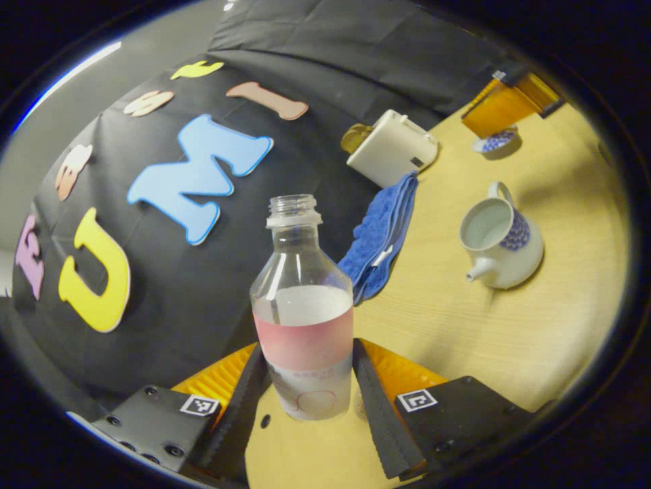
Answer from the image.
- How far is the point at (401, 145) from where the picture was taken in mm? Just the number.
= 444
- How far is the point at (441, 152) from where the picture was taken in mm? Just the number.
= 430
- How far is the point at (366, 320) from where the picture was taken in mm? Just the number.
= 354
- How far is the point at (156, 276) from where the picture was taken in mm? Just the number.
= 416
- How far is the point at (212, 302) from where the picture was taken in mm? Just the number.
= 450
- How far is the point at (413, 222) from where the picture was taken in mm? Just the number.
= 414
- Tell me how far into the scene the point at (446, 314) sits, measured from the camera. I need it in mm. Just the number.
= 217
